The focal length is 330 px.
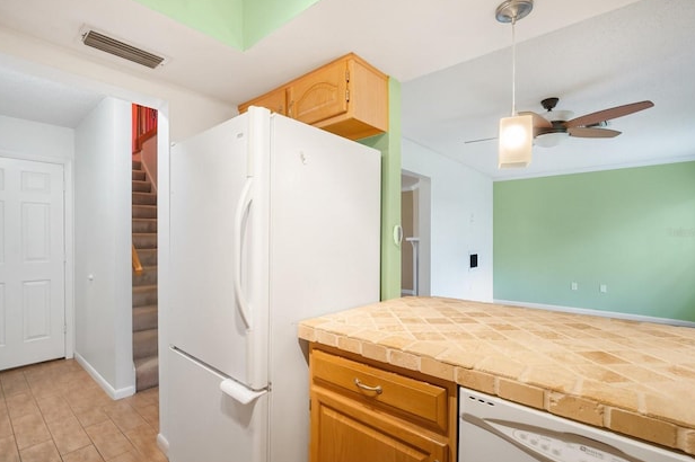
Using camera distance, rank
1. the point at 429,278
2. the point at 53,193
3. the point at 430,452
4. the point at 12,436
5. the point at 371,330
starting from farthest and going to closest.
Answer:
1. the point at 429,278
2. the point at 53,193
3. the point at 12,436
4. the point at 371,330
5. the point at 430,452

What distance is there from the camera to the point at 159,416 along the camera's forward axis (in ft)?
7.35

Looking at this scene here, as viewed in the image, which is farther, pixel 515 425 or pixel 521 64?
pixel 521 64

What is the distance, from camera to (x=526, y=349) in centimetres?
101

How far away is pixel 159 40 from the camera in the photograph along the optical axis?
1567 mm

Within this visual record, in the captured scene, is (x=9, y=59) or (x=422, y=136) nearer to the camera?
(x=9, y=59)

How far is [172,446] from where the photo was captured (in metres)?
1.78

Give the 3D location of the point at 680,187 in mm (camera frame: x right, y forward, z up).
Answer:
(5229, 5178, 681)

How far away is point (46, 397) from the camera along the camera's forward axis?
2702 mm

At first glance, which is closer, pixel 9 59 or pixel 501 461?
pixel 501 461

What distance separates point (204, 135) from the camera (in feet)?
4.98

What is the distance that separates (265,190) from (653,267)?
6663 millimetres

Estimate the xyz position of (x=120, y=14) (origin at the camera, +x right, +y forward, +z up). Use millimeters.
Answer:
(-948, 1385, 905)

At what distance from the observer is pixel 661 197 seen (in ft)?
17.4

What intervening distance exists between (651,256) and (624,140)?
2.33 meters

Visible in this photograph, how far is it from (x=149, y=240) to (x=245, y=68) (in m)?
2.96

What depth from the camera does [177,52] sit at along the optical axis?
1.67 m

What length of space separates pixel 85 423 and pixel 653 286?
743 cm

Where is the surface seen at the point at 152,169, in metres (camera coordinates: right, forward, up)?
(-2.67, 4.55, 0.84)

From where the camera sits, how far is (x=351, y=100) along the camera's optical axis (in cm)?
166

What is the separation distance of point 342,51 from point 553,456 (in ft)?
5.74

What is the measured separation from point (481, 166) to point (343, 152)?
15.8 ft

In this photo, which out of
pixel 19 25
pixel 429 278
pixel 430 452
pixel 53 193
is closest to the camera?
pixel 430 452
